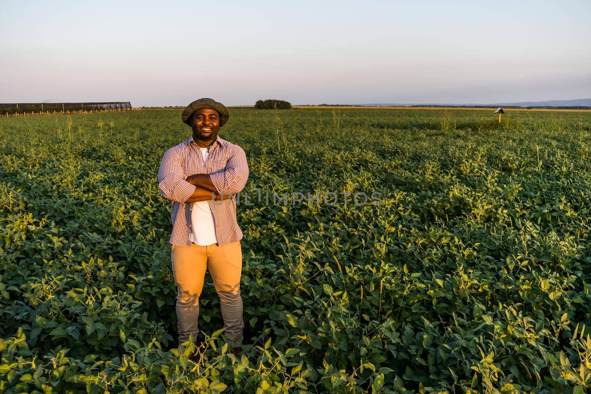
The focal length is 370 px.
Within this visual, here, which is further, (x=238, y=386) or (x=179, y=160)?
(x=179, y=160)

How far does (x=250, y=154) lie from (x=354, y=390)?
34.8 feet

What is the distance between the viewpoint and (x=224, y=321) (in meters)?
3.45

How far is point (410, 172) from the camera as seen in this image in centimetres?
925

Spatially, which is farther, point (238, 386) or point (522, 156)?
point (522, 156)

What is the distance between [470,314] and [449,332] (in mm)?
586

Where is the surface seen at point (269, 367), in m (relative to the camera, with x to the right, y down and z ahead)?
(-0.17, 1.13, 2.47)

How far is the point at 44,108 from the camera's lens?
58.6 meters

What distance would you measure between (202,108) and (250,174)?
620 cm

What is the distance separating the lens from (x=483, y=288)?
3.37 meters

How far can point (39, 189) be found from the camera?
23.8 feet

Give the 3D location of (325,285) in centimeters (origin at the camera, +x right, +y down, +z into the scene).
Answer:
(24, 72, 302)

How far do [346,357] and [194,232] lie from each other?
4.99 feet

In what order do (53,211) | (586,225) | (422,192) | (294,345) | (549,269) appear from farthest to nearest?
(422,192)
(53,211)
(586,225)
(549,269)
(294,345)

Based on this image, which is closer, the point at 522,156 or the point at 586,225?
the point at 586,225

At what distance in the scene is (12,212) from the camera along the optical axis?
591 cm

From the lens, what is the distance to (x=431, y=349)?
265cm

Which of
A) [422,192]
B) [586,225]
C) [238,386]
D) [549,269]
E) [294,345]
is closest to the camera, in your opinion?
[238,386]

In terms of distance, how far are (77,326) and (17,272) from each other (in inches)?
67.4

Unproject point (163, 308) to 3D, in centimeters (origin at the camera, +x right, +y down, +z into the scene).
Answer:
(-129, 109, 366)

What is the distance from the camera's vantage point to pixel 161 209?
6340 mm

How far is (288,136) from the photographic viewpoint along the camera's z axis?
1777 cm

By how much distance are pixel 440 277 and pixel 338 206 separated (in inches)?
92.5
